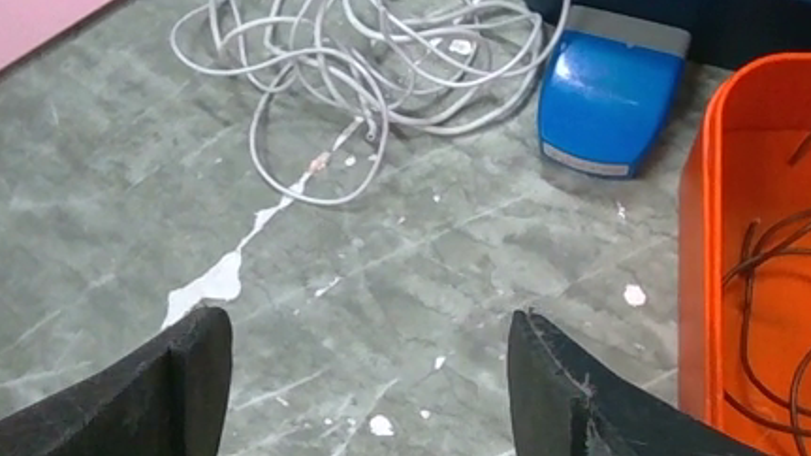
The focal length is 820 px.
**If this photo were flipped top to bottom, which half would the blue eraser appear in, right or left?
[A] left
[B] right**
B

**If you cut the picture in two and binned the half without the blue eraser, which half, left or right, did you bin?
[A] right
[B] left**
B

